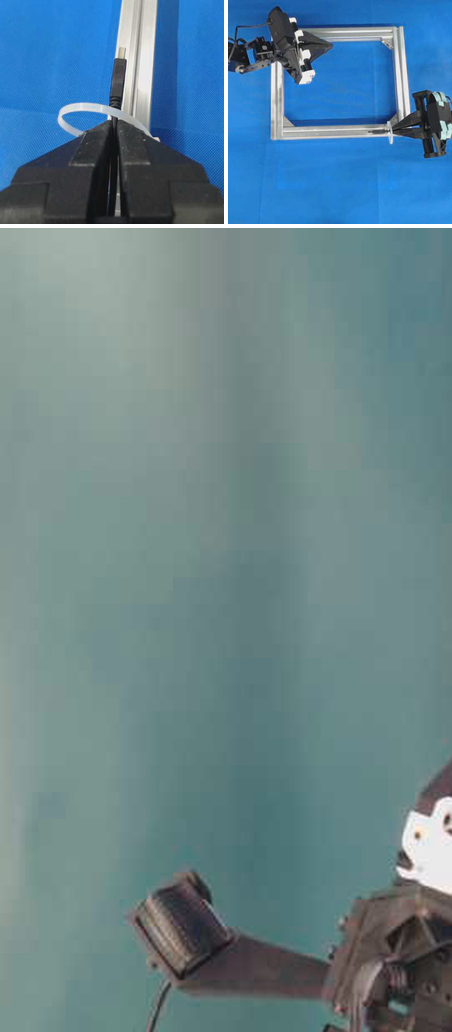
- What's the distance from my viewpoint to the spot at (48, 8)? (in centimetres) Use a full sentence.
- Relative to the camera, the spot at (48, 8) sits at a depth of 28.3 cm.
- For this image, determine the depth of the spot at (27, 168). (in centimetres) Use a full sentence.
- Measured from the camera, the spot at (27, 168) is 7.8 cm away.
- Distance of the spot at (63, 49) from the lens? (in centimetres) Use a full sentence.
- The estimated depth of the spot at (63, 49) from the camera is 26.2 cm.
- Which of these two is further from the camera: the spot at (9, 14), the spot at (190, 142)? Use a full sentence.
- As for the spot at (9, 14) and the spot at (190, 142), the farther away is the spot at (9, 14).
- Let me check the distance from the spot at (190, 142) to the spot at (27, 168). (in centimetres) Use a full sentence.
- The spot at (190, 142) and the spot at (27, 168) sit about 16.5 cm from each other.
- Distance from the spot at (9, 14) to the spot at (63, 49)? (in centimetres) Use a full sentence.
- The distance separating the spot at (63, 49) and the spot at (9, 14) is roughly 6.6 cm.
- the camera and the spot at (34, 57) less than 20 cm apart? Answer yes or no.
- No.
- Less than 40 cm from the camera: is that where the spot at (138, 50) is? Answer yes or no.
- Yes.
